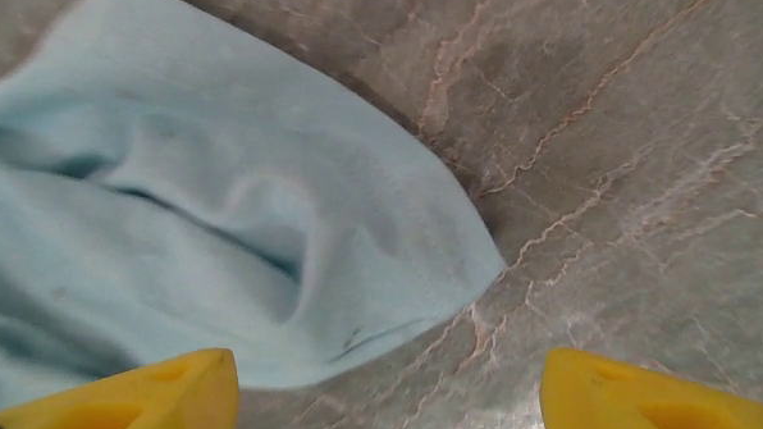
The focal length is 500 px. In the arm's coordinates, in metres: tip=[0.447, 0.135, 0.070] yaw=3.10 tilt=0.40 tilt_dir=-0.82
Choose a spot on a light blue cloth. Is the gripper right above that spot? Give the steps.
Light blue cloth: pixel (183, 192)
Going straight down, the gripper lands at: (427, 300)
Offset right in the image ≈ -0.066 m
Offset up in the image ≈ 0.025 m
Image right, in the arm's axes = (cos(yaw), sin(yaw)) = (cos(3.10), sin(3.10)) = (-0.999, 0.042)
Image up, in the arm's axes = (-sin(yaw), cos(yaw)) = (-0.042, -0.999)
Move = offset right × image right + offset up × image up = -0.066 × (-0.999, 0.042) + 0.025 × (-0.042, -0.999) = (0.065, -0.028) m
Goal = tip + move = (0.447, 0.135) + (0.065, -0.028) = (0.512, 0.107) m
Length of the move = √(0.065² + (-0.028)²) = 0.071 m
Lined up (within 0.02 m)? 0.071 ≥ 0.02, so no
